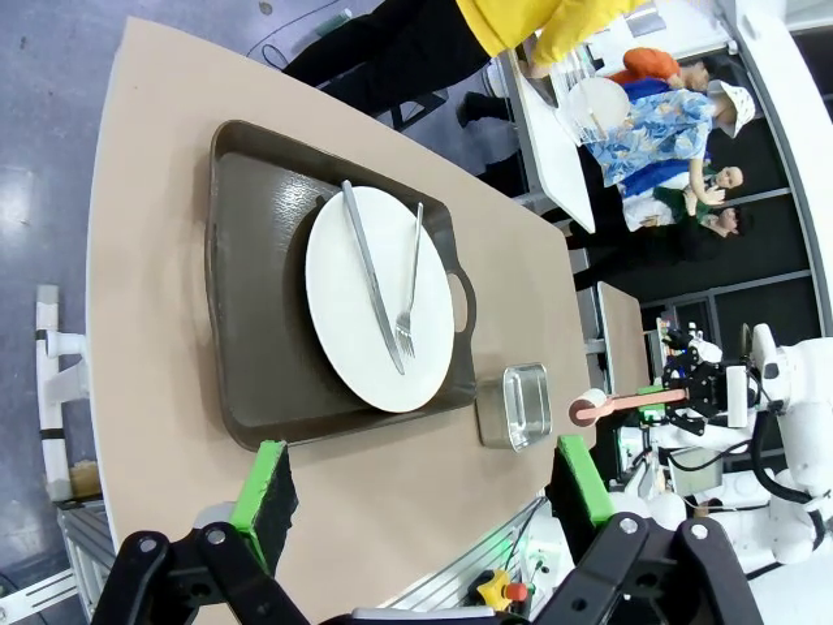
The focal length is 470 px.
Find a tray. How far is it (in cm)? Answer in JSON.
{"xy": [281, 391], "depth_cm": 40.8}
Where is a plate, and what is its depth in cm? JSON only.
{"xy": [345, 324], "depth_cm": 46.7}
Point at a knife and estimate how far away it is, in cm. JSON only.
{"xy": [383, 319], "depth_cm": 51.5}
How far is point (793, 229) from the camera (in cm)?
318.3
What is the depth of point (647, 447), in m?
2.00
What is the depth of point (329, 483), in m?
0.43
